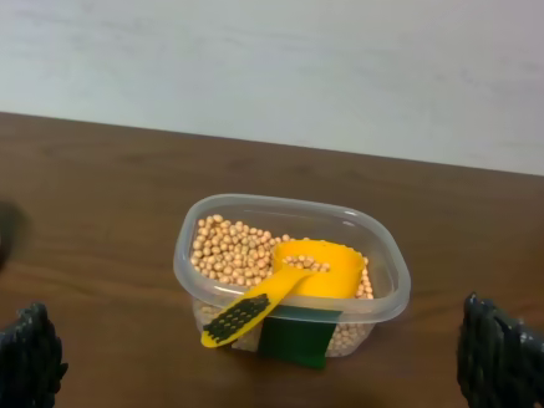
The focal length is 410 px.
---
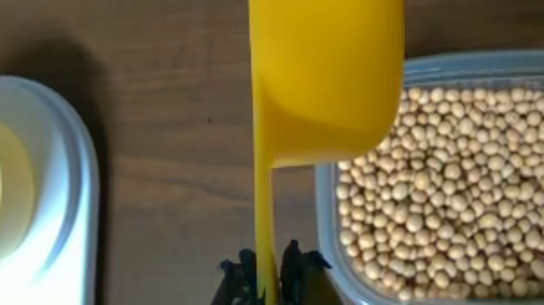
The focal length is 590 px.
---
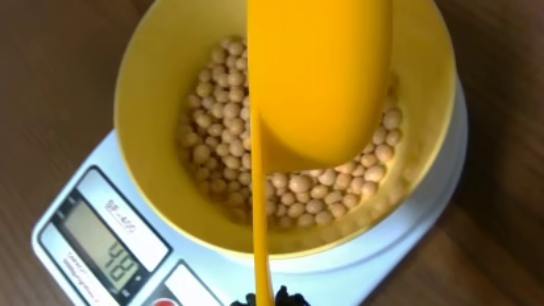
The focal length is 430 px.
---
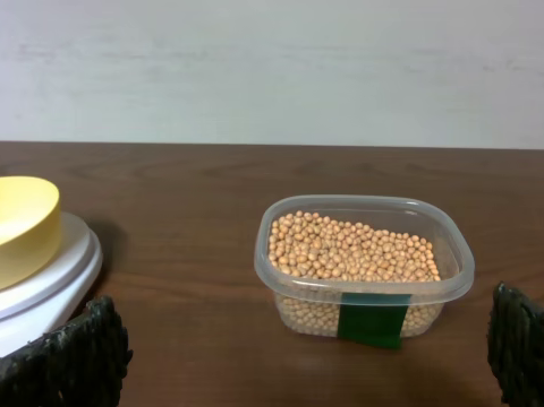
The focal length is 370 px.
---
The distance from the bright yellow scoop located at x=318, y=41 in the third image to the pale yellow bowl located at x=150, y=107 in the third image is 98 mm.
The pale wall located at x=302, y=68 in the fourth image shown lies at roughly 554 mm from the camera.
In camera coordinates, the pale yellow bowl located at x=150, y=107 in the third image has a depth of 173 mm.
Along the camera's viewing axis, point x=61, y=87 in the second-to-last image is 272 mm out.
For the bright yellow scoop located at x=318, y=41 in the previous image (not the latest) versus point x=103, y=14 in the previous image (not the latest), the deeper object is point x=103, y=14 in the previous image (not the latest).
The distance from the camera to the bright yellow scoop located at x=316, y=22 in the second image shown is 97 mm.
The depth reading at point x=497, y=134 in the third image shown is 210 mm.
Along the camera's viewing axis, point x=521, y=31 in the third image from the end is 327 mm out.
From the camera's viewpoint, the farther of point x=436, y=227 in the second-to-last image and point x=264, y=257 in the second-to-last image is point x=436, y=227 in the second-to-last image.
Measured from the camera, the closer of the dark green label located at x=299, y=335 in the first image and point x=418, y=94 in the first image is the dark green label located at x=299, y=335 in the first image.
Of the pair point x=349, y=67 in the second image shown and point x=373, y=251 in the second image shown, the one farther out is point x=373, y=251 in the second image shown.
